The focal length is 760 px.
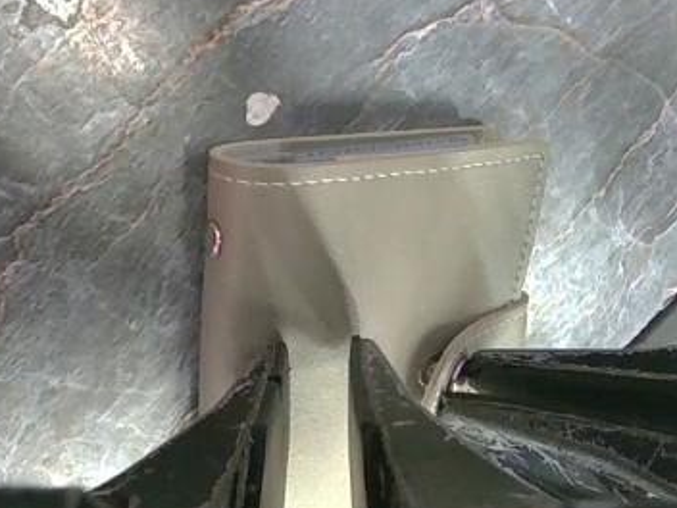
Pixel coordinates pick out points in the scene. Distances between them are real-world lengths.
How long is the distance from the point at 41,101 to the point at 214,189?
3.3 cm

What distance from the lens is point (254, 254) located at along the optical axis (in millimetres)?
137

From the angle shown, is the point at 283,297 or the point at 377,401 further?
the point at 283,297

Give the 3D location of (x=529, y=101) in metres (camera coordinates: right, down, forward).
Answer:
(0.046, -0.037, 0.181)

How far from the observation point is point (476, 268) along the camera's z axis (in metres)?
0.167

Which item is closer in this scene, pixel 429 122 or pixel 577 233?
pixel 429 122

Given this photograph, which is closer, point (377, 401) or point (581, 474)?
point (377, 401)

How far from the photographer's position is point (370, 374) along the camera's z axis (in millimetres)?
124

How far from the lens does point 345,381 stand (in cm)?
16.2

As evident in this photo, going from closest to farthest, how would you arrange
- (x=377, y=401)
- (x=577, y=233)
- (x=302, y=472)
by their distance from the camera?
1. (x=377, y=401)
2. (x=302, y=472)
3. (x=577, y=233)

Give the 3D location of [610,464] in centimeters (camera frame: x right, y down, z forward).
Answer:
(4.8, 3.7, 13.3)

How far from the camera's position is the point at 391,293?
0.514ft

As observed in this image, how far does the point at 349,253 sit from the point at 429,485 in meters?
0.072

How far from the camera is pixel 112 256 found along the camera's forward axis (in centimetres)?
13.5

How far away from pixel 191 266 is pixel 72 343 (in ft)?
0.086

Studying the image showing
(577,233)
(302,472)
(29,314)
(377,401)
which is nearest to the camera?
(377,401)

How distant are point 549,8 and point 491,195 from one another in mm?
48

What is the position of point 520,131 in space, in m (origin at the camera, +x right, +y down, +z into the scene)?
(0.044, -0.030, 0.184)

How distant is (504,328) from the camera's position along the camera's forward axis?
7.08 inches

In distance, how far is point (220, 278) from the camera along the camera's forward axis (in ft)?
0.462

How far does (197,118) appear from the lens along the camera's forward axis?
135 mm

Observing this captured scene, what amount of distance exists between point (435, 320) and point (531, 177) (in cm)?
3.8

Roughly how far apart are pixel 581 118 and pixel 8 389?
148mm
